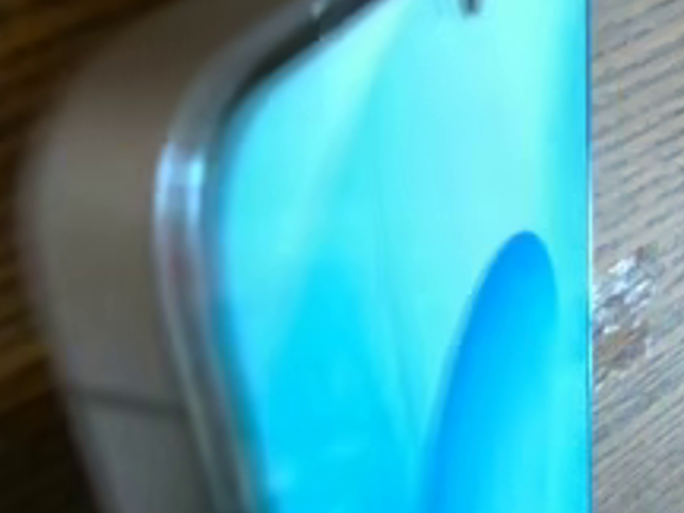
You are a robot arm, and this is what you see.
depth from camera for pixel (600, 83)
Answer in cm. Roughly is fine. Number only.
12
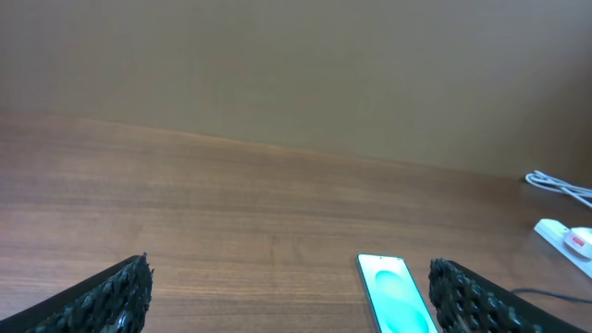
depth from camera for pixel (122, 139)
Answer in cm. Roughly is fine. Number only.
54
